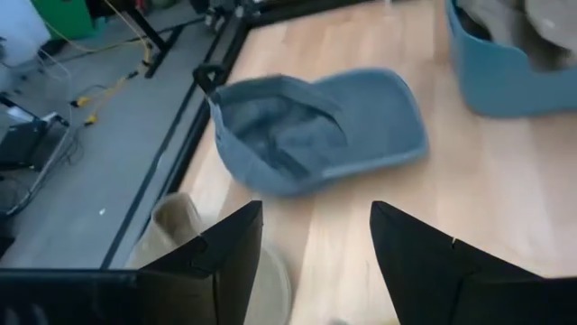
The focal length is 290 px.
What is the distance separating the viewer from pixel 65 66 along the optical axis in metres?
3.937

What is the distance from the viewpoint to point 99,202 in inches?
81.92

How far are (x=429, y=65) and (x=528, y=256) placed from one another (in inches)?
11.21

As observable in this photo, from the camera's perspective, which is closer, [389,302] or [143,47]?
[389,302]

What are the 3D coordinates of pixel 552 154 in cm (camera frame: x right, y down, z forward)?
(27.4, -1.1, 30.3)

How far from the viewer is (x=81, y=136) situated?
8.900 ft

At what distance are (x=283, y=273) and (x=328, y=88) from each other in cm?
25.7

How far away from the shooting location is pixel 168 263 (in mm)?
61

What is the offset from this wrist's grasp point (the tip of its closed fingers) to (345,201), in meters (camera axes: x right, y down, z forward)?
(0.058, 0.026, 0.254)

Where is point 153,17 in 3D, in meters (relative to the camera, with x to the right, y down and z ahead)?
(-1.728, -1.855, 3.633)

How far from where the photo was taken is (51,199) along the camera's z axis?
91.73 inches

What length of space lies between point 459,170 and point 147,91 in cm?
290.7

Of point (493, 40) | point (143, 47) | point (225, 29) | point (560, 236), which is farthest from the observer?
point (143, 47)

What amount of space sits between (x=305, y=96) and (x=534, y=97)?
273 millimetres

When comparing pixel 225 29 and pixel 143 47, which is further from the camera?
pixel 143 47

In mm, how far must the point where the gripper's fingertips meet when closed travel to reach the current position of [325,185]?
248

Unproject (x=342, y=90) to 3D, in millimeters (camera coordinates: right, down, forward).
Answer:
(72, -106, 415)

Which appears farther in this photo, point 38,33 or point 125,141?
point 38,33

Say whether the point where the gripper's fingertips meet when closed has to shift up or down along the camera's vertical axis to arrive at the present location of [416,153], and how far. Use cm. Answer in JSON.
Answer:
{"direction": "up", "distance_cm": 3.3}

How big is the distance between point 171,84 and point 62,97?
1.777 meters

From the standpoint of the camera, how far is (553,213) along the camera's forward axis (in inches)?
10.83

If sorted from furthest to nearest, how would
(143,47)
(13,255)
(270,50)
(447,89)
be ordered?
(143,47)
(13,255)
(270,50)
(447,89)

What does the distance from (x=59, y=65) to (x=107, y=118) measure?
2.230 m

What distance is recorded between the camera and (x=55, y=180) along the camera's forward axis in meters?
2.462

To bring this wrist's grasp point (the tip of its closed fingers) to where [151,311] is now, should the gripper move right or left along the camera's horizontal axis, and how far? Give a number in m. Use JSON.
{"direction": "left", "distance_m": 0.028}

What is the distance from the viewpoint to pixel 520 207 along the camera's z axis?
0.945ft

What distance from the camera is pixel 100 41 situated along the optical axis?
395.9 centimetres
